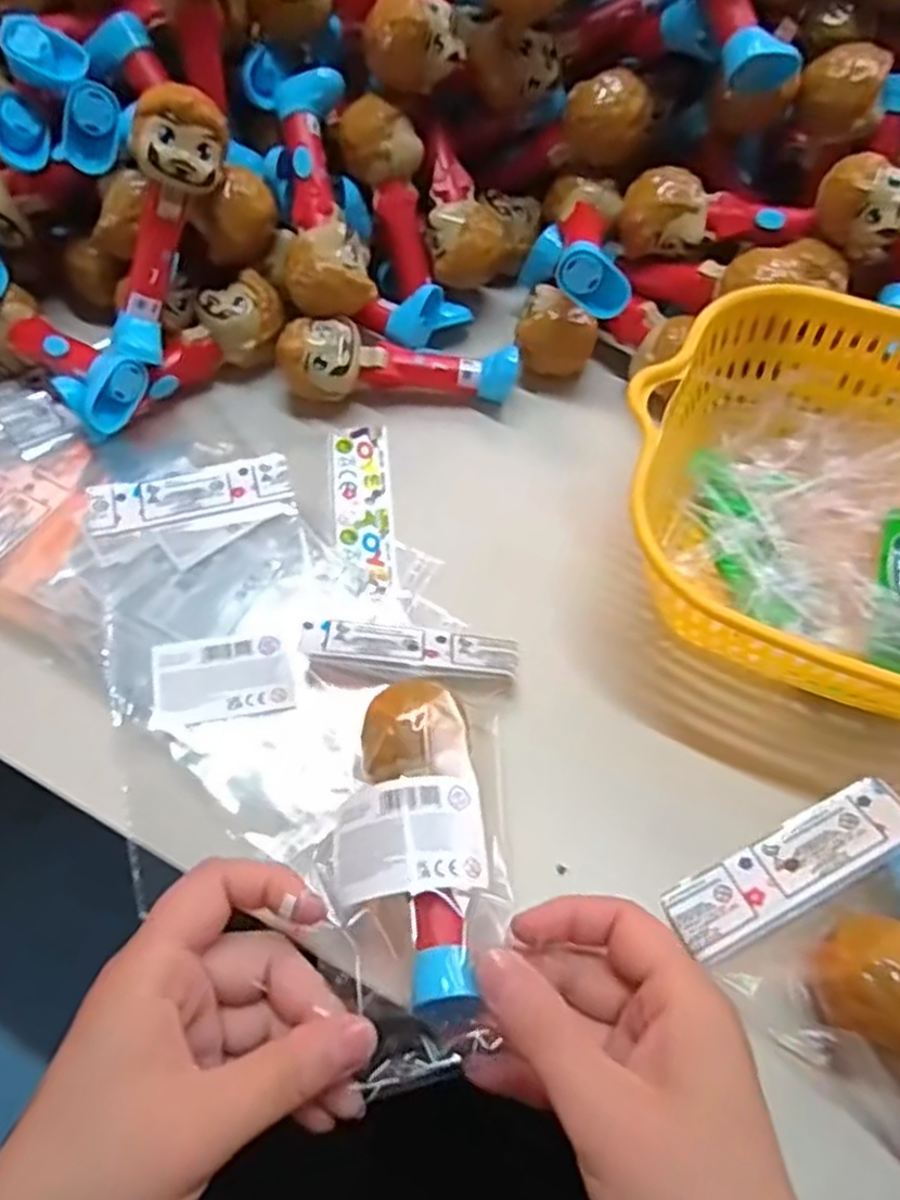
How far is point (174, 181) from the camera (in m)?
0.384
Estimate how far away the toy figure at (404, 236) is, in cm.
44.8
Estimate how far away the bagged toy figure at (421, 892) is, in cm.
31.5
